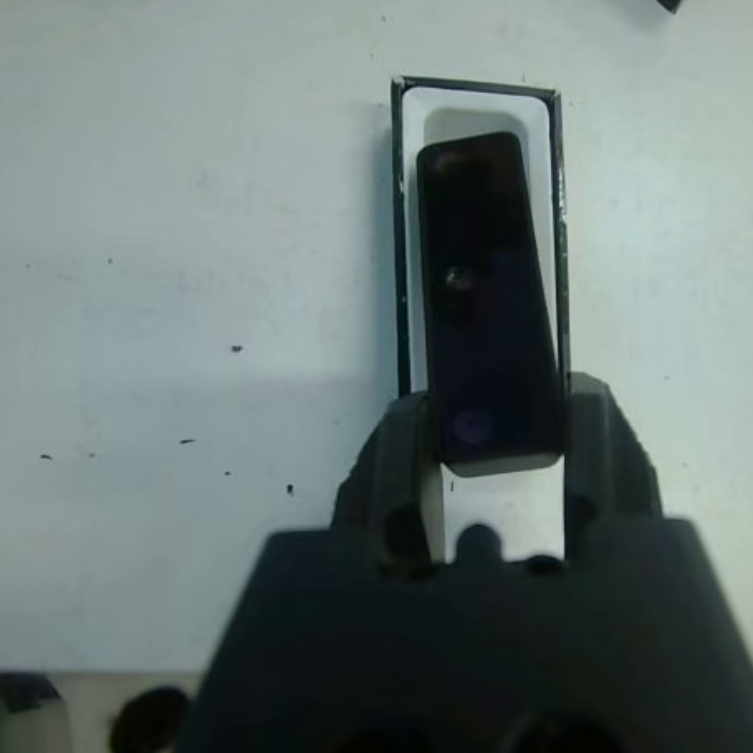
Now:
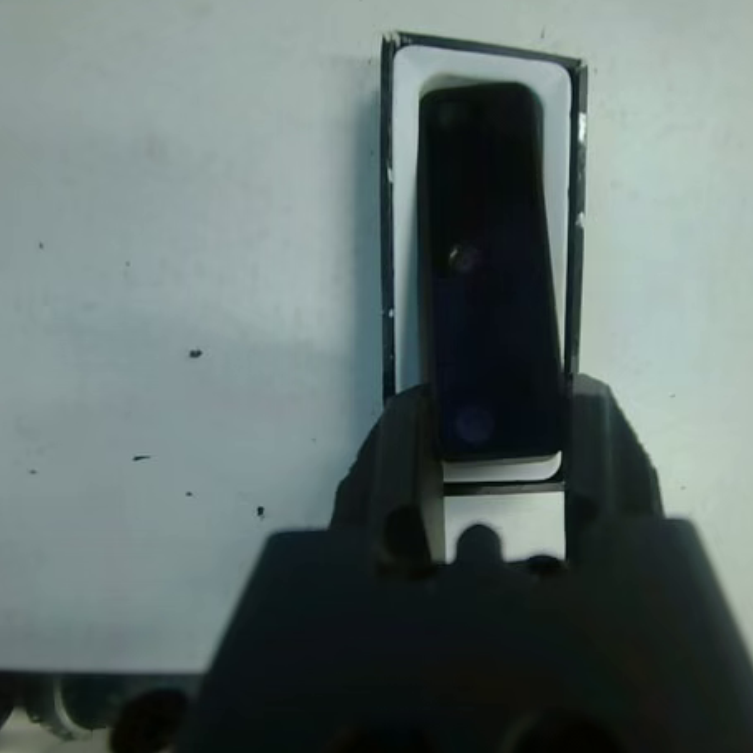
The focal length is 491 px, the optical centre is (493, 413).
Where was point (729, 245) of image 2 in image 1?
[704, 242]
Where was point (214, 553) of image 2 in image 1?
[247, 530]
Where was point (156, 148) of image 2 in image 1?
[206, 180]
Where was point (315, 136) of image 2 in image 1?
[336, 166]
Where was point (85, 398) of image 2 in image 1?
[139, 389]
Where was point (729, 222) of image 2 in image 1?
[702, 222]
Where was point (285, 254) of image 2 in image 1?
[312, 262]
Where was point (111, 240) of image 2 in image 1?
[167, 255]
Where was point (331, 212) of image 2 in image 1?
[351, 227]
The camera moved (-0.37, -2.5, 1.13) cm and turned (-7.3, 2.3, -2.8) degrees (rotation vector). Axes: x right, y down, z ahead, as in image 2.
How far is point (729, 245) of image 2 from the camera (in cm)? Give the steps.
In image 1: (704, 242)
Lens distortion: small
Without the rotation = (704, 242) rotated by (7.3, -2.3, 2.8) degrees = (701, 183)
Parallax in y = 183 - 245 = -62 px
Pixels from centre = 183 - 413 = -230 px
Depth = (focal length · move down - pixels from centre · move ahead) / parallax = (491 · (-2.5) - (-230) · 1.13) / (-62) = (-1227.5 - (-259.9)) / (-62) = -967.6 / (-62) = 15.6 cm
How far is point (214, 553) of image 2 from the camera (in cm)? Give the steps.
In image 1: (247, 530)
Lens distortion: small
Without the rotation = (247, 530) rotated by (7.3, -2.3, 2.8) degrees = (223, 455)
Parallax in y = 455 - 553 = -98 px
Pixels from centre = 455 - 413 = 42 px
Depth = (focal length · move down - pixels from centre · move ahead) / parallax = (491 · (-2.5) - 42 · 1.13) / (-98) = (-1227.5 - 47.46) / (-98) = -1274.96 / (-98) = 13.0 cm
